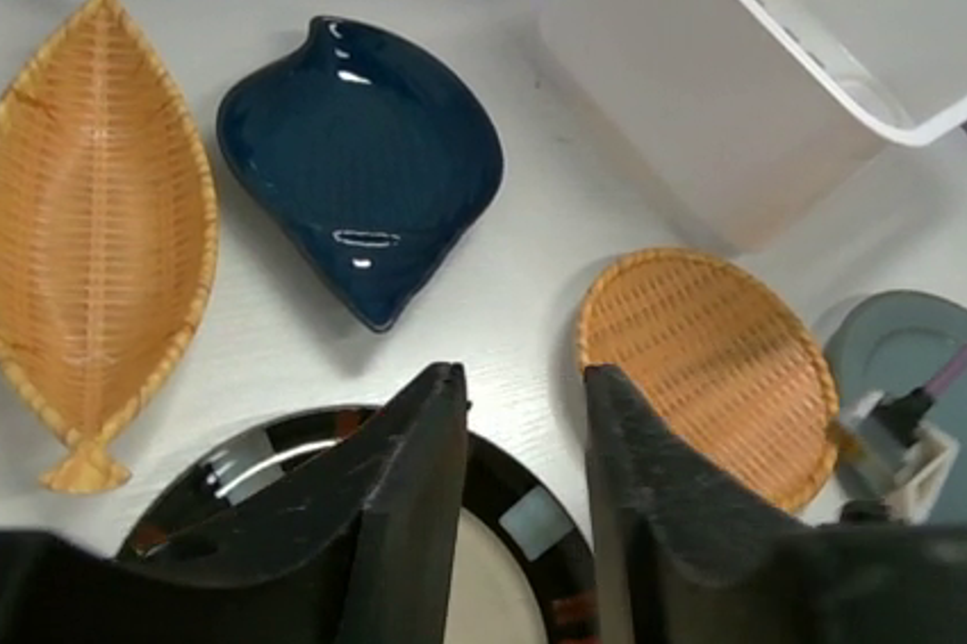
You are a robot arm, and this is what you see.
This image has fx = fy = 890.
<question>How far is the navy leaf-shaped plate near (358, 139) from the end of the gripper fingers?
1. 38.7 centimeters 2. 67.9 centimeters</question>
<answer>1.</answer>
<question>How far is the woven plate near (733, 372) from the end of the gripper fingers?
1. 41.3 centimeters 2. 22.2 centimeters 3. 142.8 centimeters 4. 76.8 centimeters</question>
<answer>1.</answer>
